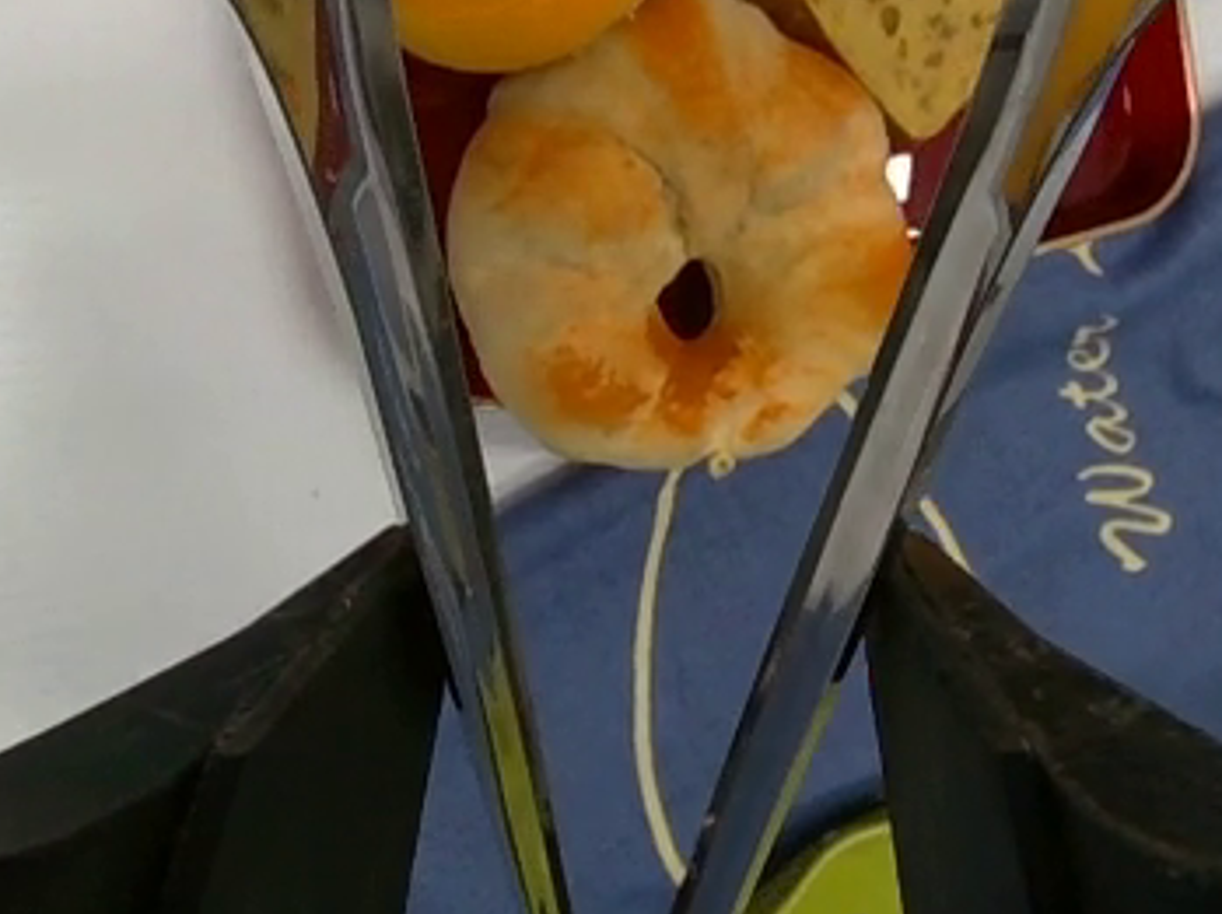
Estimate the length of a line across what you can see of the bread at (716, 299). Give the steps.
True span ≈ 9.9 cm
Edges: (565, 62), (800, 431)
Span in the image = √((800 − 565)² + (431 − 62)²) = 437 px
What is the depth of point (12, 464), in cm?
28.3
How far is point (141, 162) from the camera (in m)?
0.288
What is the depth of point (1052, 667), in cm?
9.5
